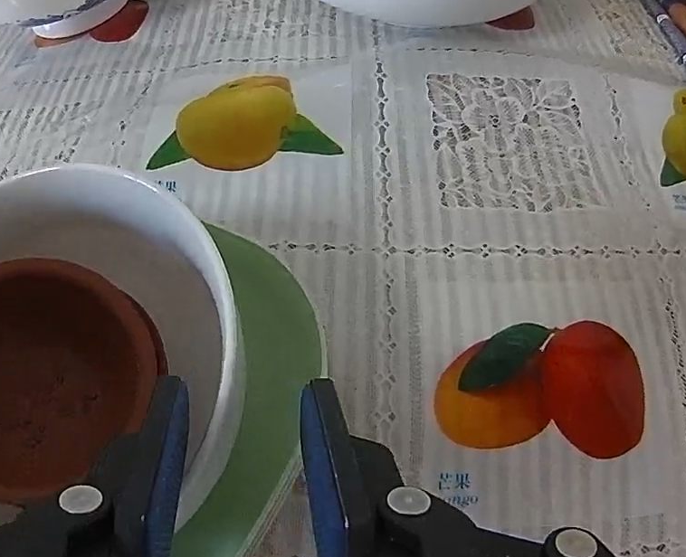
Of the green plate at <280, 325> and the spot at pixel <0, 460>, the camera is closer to the spot at pixel <0, 460>.
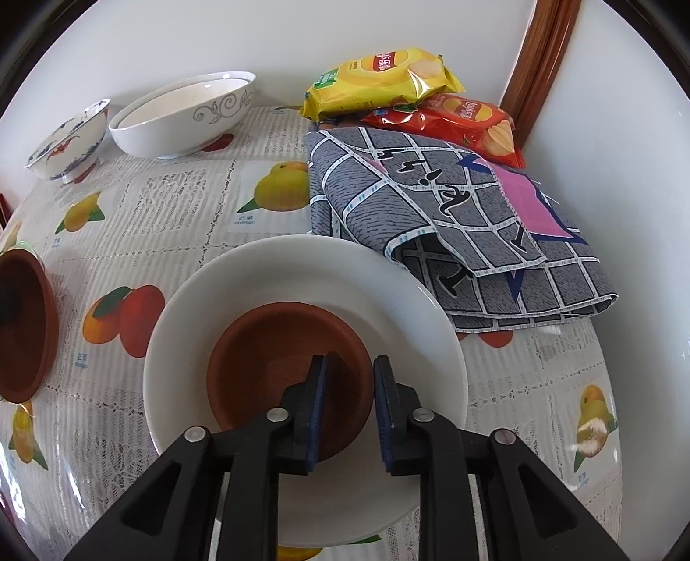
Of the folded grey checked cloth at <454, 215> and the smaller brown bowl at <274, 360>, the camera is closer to the smaller brown bowl.
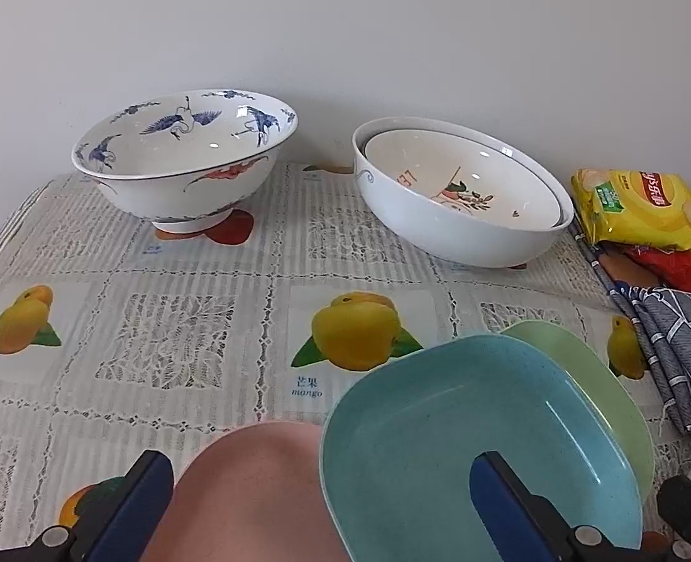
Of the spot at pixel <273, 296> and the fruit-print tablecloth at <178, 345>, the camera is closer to the fruit-print tablecloth at <178, 345>.
